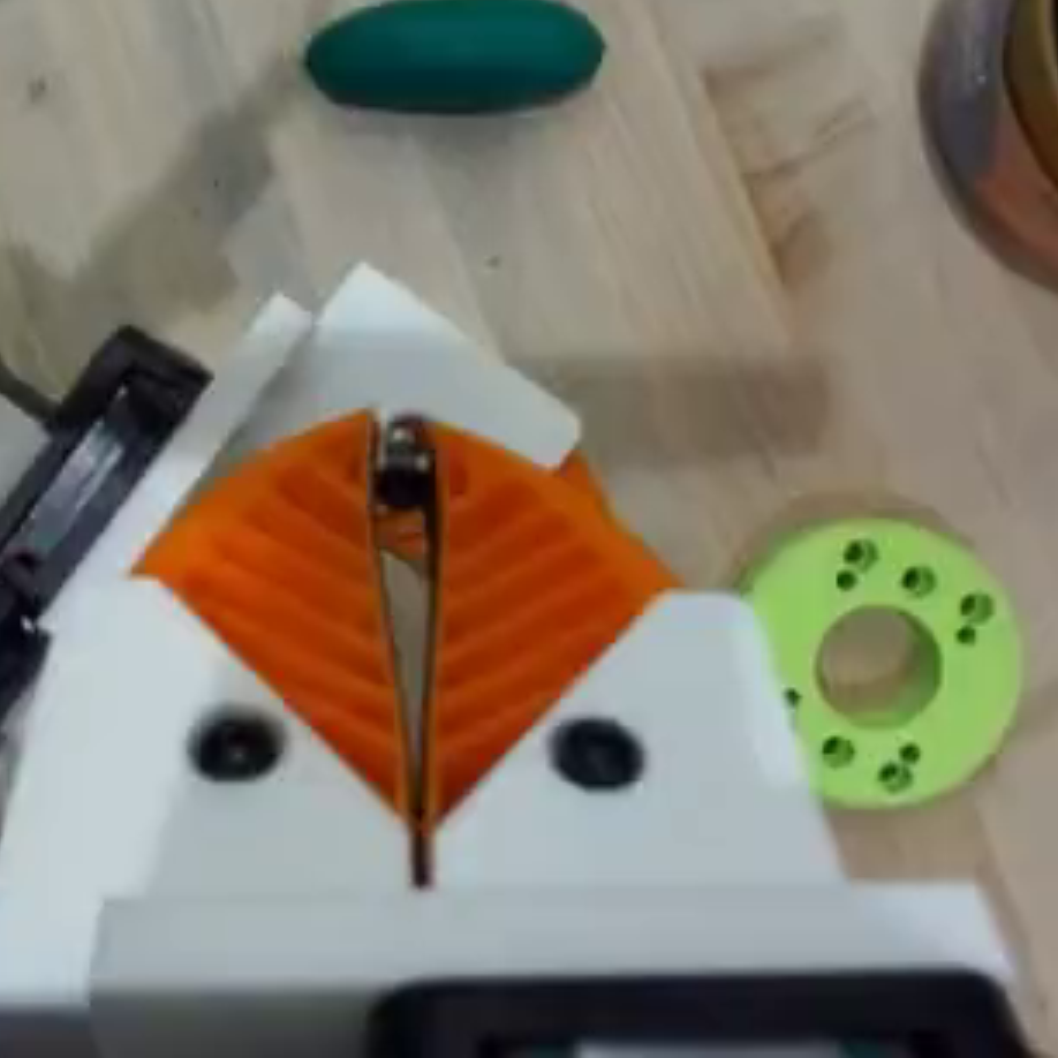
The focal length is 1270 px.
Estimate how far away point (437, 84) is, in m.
0.38
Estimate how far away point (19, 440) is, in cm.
22.3
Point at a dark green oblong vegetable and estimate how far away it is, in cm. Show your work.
Location: (471, 53)
Edges: (309, 51), (603, 51)
Apparent size = 603 − 309 = 294 px
Real size ≈ 8.8 cm
Distance from the camera = focal length × real size / apparent size = 1270 × 8.8 / 294 = 38.0 cm
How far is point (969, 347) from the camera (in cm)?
39.6
